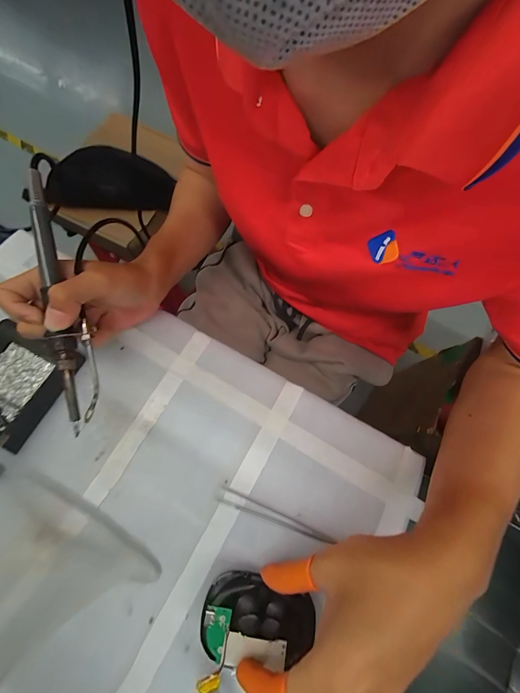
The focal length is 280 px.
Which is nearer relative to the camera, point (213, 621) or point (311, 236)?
point (213, 621)

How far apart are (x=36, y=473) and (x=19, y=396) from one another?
0.074 metres

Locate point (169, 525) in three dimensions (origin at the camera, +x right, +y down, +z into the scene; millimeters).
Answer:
(-80, 159, 250)

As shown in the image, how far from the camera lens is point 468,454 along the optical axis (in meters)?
0.224

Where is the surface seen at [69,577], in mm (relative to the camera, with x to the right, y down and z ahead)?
(-152, 184, 225)

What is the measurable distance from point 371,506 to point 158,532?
0.630 feet

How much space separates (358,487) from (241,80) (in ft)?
1.055

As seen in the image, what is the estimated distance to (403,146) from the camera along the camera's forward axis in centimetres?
15.9

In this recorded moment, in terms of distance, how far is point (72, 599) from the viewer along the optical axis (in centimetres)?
22.1

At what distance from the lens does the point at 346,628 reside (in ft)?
0.527

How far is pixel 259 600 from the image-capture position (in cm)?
21.4

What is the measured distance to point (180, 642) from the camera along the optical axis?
0.223 meters

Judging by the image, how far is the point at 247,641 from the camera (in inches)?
8.00

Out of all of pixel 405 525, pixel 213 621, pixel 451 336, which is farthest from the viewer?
pixel 451 336

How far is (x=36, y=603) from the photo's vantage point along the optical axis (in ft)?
0.695

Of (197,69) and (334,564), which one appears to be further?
(197,69)

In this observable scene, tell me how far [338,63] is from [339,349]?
12.87 inches

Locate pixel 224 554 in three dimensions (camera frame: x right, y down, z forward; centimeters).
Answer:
(-3.0, 17.9, 24.3)

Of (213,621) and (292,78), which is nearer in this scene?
(292,78)

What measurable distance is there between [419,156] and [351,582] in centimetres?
25.5

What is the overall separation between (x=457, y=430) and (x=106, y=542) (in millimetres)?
321

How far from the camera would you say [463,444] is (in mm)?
236

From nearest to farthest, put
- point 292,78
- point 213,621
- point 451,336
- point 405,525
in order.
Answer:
point 292,78, point 213,621, point 405,525, point 451,336
